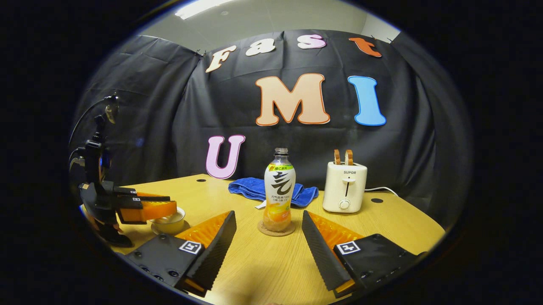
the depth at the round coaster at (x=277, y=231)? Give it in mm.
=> Somewhere near 272 millimetres.
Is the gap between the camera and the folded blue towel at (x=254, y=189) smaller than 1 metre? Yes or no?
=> Yes
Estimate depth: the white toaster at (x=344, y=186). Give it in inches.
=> Looks like 14.0 inches.
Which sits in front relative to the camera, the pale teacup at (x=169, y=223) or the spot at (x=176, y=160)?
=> Going with the pale teacup at (x=169, y=223).
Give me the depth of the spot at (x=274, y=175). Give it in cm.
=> About 26.0 centimetres.
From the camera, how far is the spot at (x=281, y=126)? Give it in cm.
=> I'd estimate 67.6 centimetres.
